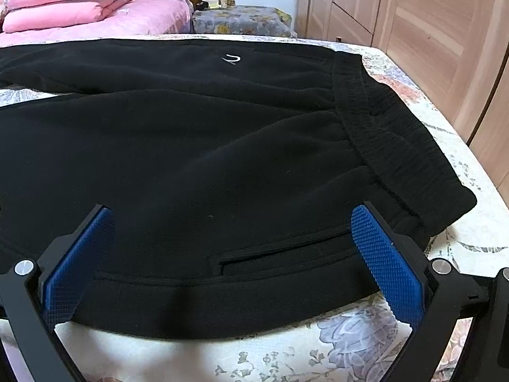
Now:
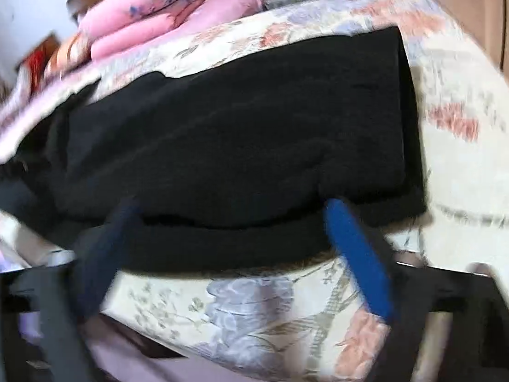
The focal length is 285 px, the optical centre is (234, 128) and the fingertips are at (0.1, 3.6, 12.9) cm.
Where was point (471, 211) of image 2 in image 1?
[476, 246]
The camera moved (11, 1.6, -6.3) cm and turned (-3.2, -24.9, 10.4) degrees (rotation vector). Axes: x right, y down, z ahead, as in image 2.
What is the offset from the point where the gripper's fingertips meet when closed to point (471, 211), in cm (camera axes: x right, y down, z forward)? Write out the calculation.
Same point in image 1: (476, 246)
Lens distortion: too large to triangulate
Estimated depth ~ 13.3 cm
Right of the camera ~ 15.8 cm
Down from the camera ~ 5.6 cm
Offset = (right, down, depth) - fingertips = (15.8, 5.6, 13.3) - (0.1, 3.6, 12.9) = (15.7, 2.0, 0.4) cm
Between the fingers? no
